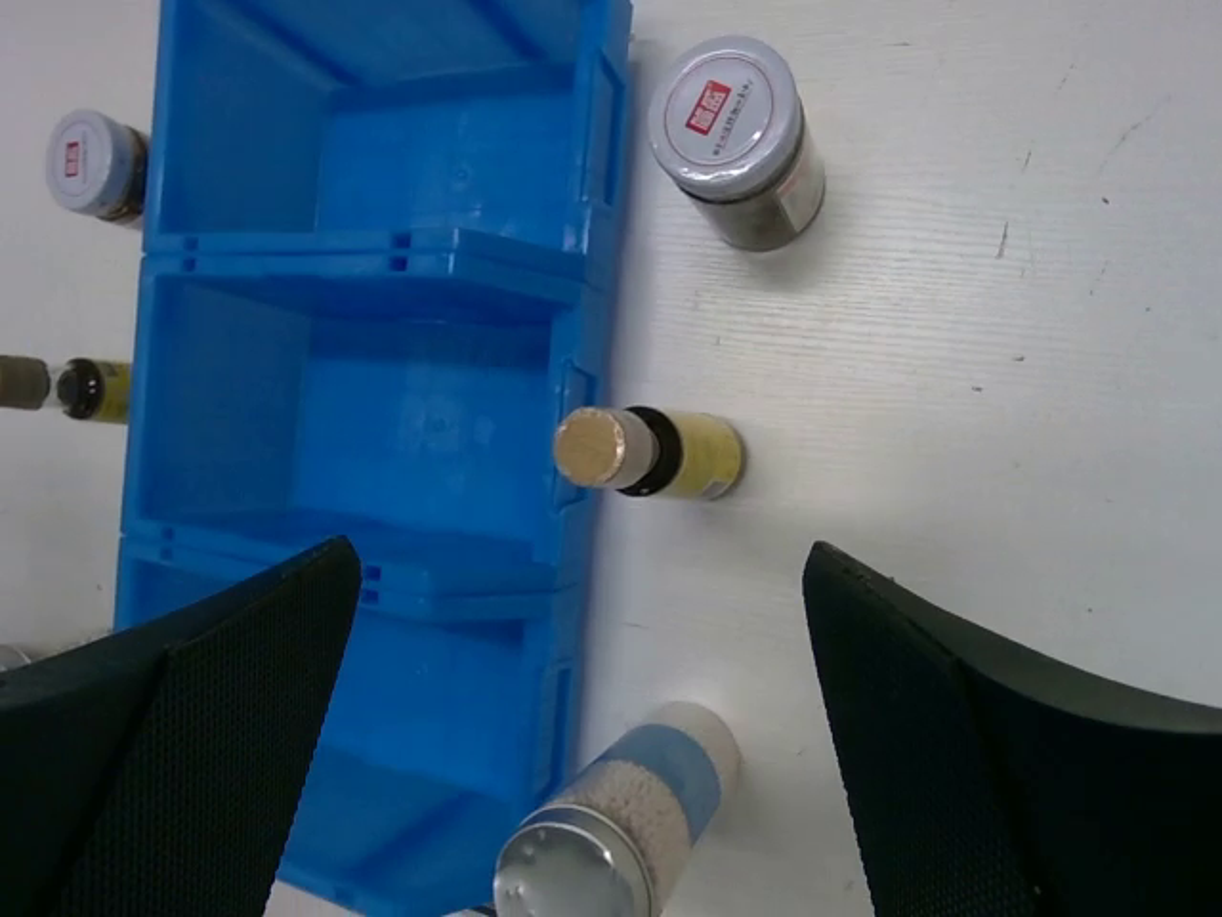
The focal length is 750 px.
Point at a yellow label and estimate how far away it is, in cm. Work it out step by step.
Position in the image: (117, 373)
Edge pixels: (111, 423), (113, 363)
Size in the image = sqrt((113 - 111)^2 + (423 - 363)^2) = 60 px
Physical size: about 3.5 cm
Depth = focal length * physical size / size in the image = 750 * 3.5 / 60 = 43.8 cm
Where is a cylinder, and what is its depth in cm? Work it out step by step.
Position in the image: (732, 142)
Edge pixels: (665, 170), (806, 123)
Size in the image = sqrt((806 - 665)^2 + (170 - 123)^2) = 149 px
Physical size: about 5.8 cm
Depth = focal length * physical size / size in the image = 750 * 5.8 / 149 = 29.2 cm
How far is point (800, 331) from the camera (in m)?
0.38
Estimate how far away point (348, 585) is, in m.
0.14
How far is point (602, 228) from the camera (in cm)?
37.6
